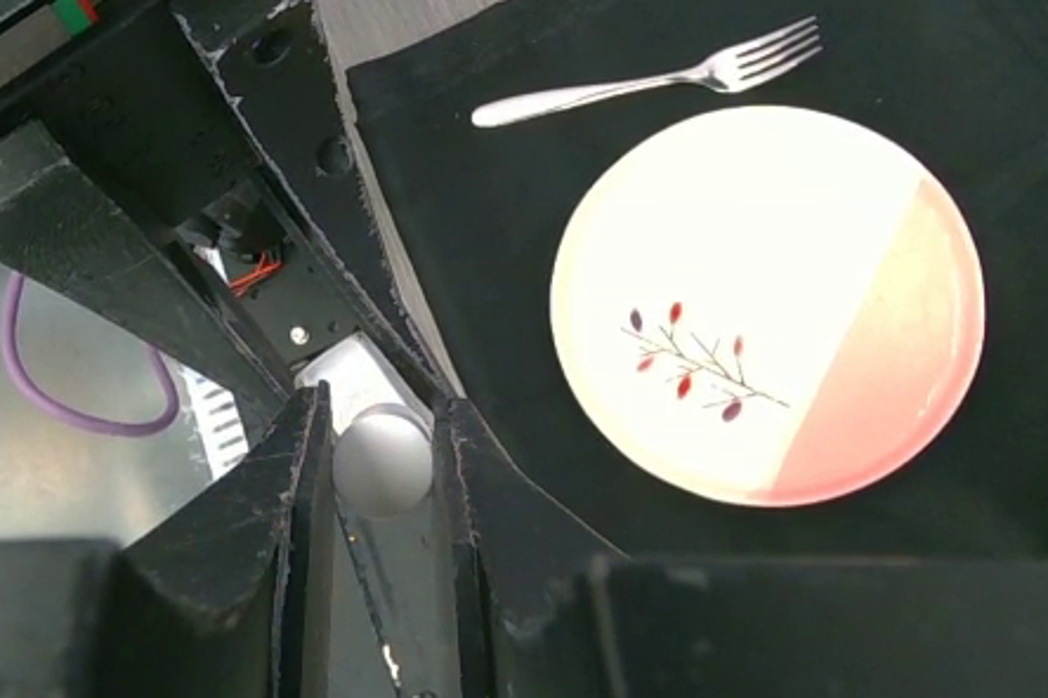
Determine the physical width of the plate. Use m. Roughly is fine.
0.21 m
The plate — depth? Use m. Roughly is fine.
0.47 m
